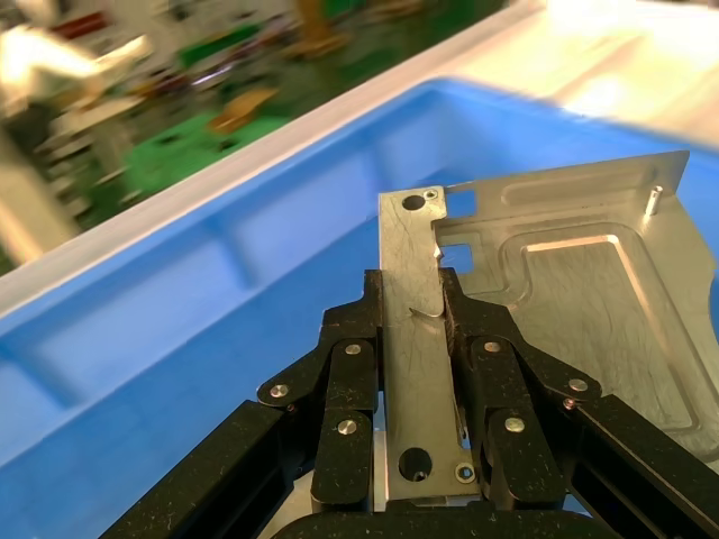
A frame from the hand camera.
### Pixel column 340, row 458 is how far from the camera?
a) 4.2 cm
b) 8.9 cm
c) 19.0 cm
b

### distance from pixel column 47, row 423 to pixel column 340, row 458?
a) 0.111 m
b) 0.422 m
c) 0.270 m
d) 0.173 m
c

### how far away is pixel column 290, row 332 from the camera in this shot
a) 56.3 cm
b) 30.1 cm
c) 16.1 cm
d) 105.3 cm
b

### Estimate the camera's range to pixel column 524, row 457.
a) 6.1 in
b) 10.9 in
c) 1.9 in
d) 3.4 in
d

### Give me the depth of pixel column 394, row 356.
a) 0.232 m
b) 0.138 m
b

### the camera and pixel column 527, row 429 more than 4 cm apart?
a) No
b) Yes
b

